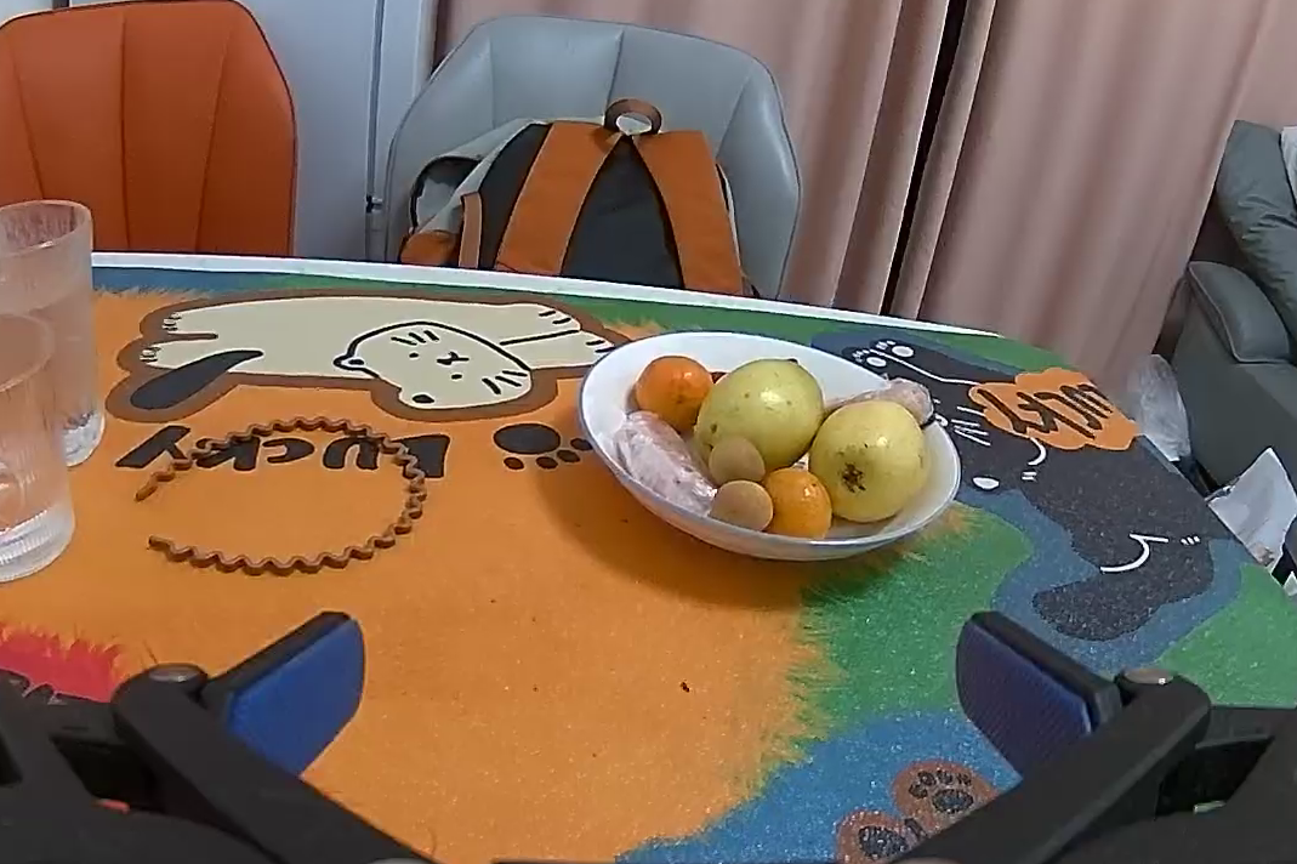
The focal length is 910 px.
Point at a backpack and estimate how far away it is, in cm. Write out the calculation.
Position in the image: (589, 200)
Opposite edges: (422, 171), (729, 200)
Span in pixels = sqrt((729 - 422)^2 + (200 - 171)^2) = 308 px
Physical span ≈ 33.7 cm
Depth = focal length * physical span / span in pixels = 910 * 33.7 / 308 = 99.6 cm
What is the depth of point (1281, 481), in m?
1.539
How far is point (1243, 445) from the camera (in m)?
1.747
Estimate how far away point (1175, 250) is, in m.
1.979
